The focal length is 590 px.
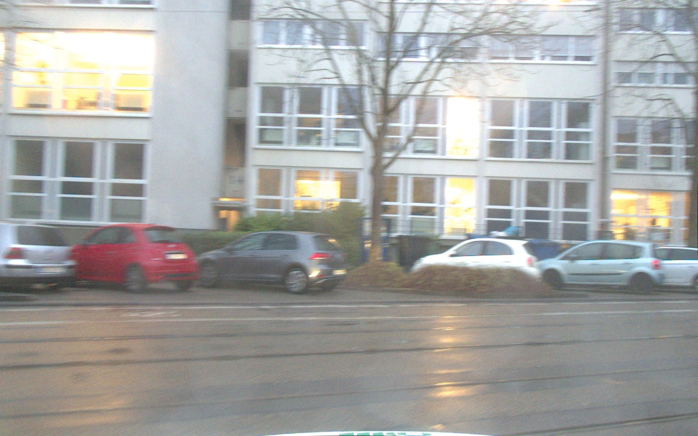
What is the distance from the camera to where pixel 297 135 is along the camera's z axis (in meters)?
27.7

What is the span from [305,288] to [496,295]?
15.6 ft

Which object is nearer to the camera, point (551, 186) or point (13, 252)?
point (13, 252)

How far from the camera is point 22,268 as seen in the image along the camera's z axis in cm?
1154

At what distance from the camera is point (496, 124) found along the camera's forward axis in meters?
32.9

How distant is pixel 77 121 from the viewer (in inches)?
821

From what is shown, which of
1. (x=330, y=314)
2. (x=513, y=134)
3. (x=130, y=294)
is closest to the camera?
(x=330, y=314)

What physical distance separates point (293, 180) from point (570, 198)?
15.5 meters

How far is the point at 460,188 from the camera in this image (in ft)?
100

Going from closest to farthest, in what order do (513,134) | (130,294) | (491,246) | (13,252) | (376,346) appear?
(376,346)
(13,252)
(130,294)
(491,246)
(513,134)

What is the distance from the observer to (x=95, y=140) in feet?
68.4

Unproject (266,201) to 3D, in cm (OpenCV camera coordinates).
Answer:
(-456, -63, 3031)

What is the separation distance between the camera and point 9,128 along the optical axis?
20936 mm

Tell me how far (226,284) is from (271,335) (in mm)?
8177

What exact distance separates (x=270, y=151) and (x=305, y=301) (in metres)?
15.9

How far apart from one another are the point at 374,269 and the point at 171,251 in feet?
18.9

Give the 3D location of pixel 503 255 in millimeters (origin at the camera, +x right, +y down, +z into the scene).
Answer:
(4321, 1134, 17012)

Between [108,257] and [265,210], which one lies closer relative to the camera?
[108,257]

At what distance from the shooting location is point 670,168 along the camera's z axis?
114ft

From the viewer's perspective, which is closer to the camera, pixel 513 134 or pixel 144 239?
pixel 144 239

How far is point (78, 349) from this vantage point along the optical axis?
21.7 ft

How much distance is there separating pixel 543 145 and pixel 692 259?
10626 millimetres

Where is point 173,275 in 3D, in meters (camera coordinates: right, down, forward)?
(-4.09, 1.33, 13.25)
